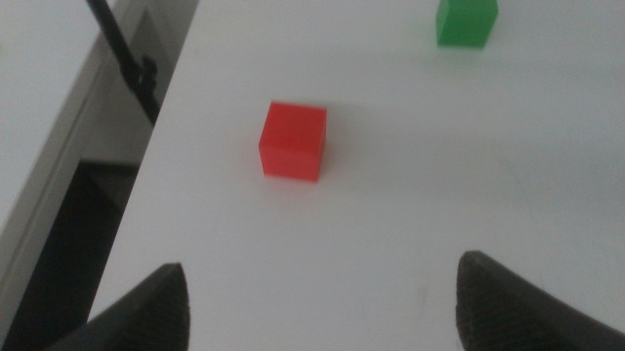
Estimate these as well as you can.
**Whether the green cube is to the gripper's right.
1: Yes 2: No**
1

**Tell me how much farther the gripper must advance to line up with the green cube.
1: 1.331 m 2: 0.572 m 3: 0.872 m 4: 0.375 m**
4

